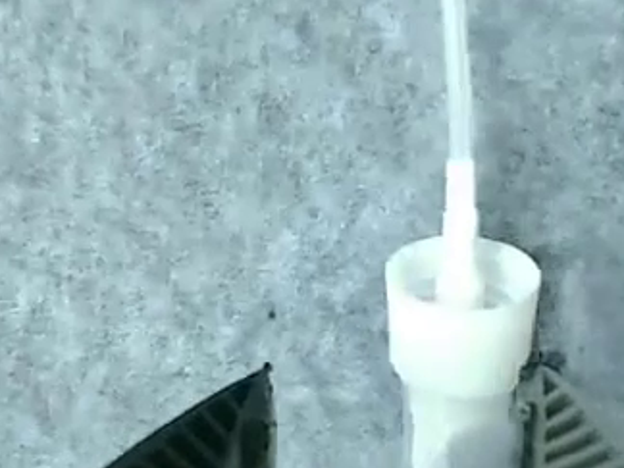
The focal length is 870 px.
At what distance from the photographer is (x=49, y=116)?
134mm

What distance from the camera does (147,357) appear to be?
14.9 cm

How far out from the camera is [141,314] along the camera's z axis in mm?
146

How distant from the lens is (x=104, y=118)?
0.438ft

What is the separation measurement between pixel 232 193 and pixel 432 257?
3.3 centimetres

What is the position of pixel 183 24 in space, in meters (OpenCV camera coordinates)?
(-0.019, -0.030, 0.128)

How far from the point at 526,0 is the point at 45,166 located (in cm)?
7.7

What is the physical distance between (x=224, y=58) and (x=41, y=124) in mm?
30

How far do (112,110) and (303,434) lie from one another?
66mm

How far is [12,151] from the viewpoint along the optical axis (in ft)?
0.45

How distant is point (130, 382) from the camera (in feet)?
0.50

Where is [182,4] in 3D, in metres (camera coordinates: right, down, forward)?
(-0.019, -0.033, 0.127)

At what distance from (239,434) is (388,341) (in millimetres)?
37

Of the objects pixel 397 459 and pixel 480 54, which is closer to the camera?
pixel 480 54

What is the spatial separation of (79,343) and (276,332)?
0.111ft

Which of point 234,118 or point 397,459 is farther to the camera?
point 397,459

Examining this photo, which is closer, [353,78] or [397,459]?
[353,78]

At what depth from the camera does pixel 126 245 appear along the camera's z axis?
0.14 metres

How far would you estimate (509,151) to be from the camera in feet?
0.44

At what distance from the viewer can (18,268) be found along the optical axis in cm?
14.4

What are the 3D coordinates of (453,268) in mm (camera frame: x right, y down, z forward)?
(22, 5, 136)
